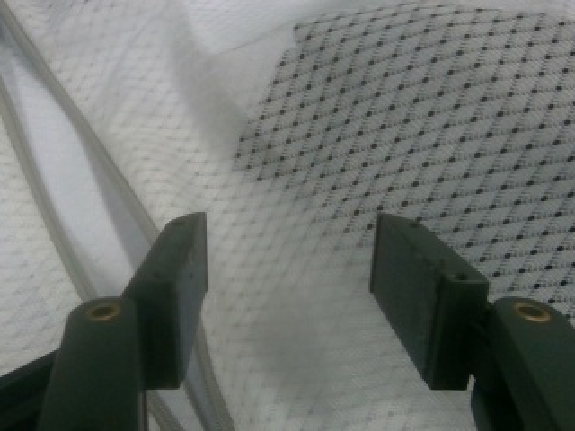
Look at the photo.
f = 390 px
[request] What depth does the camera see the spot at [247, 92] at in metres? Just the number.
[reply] 0.16
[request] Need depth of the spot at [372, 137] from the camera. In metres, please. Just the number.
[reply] 0.15
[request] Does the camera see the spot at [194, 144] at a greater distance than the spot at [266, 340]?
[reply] Yes
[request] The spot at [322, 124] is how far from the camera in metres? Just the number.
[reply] 0.15
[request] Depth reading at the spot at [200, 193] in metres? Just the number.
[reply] 0.16
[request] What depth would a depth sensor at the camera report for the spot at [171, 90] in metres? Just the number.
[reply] 0.17
